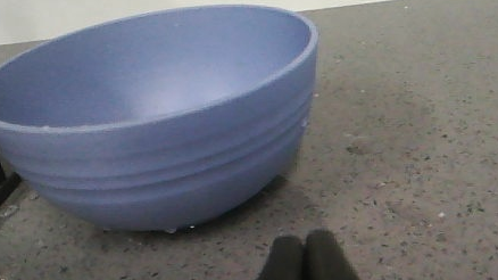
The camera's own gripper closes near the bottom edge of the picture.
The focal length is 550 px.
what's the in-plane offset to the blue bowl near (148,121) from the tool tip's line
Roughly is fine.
Left: 5 centimeters, up: 1 centimeter.
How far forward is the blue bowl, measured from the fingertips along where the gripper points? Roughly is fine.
8 centimeters.
